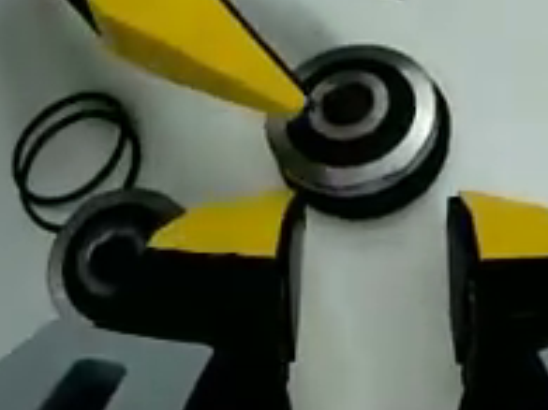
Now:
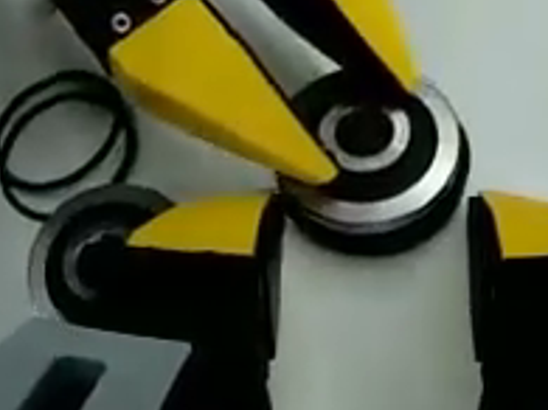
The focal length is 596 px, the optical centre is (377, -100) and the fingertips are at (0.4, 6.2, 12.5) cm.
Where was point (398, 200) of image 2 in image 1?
[380, 163]
